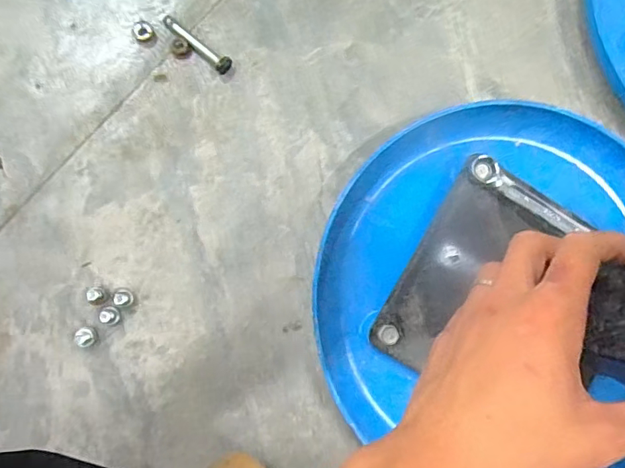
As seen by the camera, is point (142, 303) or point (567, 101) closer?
point (142, 303)

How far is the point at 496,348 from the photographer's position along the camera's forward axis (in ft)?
0.664

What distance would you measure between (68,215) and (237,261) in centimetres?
12.7

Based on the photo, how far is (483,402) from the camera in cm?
19.0

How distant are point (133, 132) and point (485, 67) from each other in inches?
11.15

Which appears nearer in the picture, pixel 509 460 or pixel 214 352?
pixel 509 460

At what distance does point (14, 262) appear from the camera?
0.350 metres

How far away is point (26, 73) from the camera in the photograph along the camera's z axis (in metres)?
0.363

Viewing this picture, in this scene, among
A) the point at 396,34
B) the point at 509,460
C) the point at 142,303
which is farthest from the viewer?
the point at 396,34

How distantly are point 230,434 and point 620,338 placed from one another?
260 mm

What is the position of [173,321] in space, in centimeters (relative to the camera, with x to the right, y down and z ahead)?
(-10.2, 6.4, 36.0)

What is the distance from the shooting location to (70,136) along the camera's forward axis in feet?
1.194

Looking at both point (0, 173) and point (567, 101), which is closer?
point (0, 173)

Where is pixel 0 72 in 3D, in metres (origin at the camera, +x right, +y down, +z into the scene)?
(-0.228, -0.118, 0.360)

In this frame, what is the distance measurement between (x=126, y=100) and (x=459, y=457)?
12.85 inches

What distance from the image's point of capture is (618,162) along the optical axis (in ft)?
1.265

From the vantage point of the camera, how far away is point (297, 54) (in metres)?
0.386

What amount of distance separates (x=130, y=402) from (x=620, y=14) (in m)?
0.496

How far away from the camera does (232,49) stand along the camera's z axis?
38.0 cm

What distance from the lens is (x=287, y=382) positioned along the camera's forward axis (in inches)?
14.35

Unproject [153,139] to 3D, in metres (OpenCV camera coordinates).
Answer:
(-0.119, -0.071, 0.368)

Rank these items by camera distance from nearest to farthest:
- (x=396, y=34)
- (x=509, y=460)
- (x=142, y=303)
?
(x=509, y=460)
(x=142, y=303)
(x=396, y=34)

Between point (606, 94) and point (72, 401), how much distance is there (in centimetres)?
47.8
